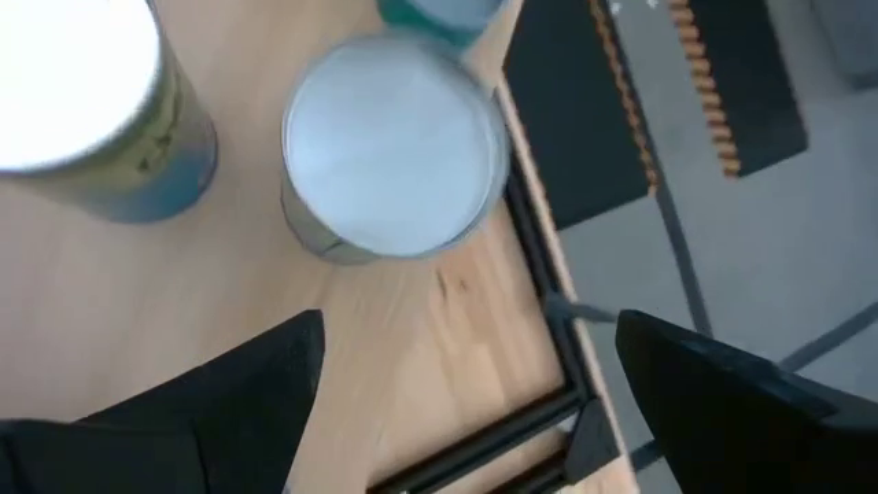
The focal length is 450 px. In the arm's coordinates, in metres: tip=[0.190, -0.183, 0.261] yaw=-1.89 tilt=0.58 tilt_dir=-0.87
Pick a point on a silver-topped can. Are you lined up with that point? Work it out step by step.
Silver-topped can: pixel (107, 144)
Where the gripper would land: (380, 316)
Gap right in the image ~ -0.089 m
Gap up in the image ~ 0.044 m
Image right, in the arm's axes = (cos(yaw), sin(yaw)) = (cos(-1.89), sin(-1.89)) = (-0.314, -0.949)
Image up, in the arm's axes = (-sin(yaw), cos(yaw)) = (0.949, -0.314)
Move = gap right * image right + gap up * image up = -0.089 * (-0.314, -0.949) + 0.044 * (0.949, -0.314) = (0.070, 0.071) m
New position = tip + move = (0.190, -0.183) + (0.070, 0.071) = (0.260, -0.112) m
Length of the move = sqrt(0.070**2 + 0.071**2) = 0.100 m
Lined up (within 0.02 m)? 0.100 >= 0.02, so no
